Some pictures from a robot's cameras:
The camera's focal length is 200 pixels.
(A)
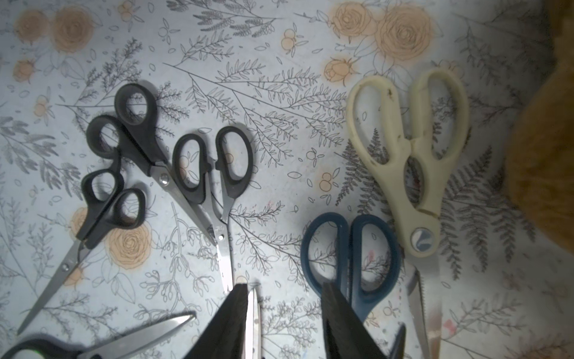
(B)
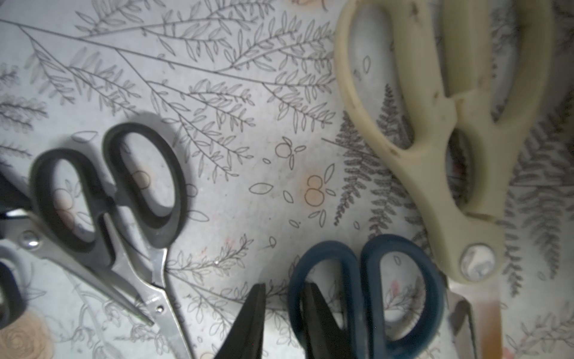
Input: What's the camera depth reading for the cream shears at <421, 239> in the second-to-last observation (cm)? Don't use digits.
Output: fourteen centimetres
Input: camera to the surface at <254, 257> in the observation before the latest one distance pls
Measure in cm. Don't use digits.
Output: fifteen centimetres
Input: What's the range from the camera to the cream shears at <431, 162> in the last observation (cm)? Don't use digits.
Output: eight centimetres
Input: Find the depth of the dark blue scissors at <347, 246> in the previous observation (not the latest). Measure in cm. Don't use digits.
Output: fifteen centimetres
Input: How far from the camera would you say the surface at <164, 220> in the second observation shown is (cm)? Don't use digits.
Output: nine centimetres
